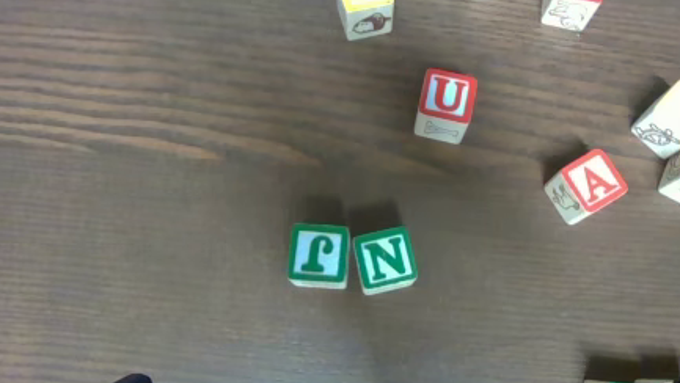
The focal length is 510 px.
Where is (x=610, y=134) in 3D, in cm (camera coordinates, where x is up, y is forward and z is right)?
(3.7, 31.1, 17.3)

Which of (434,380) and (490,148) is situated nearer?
(434,380)

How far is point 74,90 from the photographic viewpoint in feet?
1.102

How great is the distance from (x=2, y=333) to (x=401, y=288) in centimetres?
21.8

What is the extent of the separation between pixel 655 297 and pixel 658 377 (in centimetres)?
4.6

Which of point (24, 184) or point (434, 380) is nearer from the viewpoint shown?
point (434, 380)

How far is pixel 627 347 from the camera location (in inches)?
10.73

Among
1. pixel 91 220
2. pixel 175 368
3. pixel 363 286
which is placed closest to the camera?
pixel 363 286

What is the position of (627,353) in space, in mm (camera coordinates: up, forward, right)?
(-94, 271, 166)

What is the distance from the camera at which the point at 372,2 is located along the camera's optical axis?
0.310 m

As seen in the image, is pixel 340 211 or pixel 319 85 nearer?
pixel 340 211

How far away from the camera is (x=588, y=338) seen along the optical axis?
27.5 cm

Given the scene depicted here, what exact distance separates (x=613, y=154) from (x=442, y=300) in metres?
0.145

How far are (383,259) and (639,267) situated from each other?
15.9 centimetres

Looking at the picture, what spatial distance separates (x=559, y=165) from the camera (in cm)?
30.6

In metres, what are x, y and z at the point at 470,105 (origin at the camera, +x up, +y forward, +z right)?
(0.049, 0.288, 0.075)

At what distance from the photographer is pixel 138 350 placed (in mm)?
289

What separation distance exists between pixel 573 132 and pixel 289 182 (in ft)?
0.594

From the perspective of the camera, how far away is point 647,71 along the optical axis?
0.322 meters

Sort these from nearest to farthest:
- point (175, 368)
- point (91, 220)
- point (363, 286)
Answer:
point (363, 286)
point (175, 368)
point (91, 220)

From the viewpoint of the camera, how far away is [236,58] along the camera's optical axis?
1.107 ft

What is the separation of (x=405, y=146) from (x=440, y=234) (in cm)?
5.9

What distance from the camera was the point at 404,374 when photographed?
276 millimetres
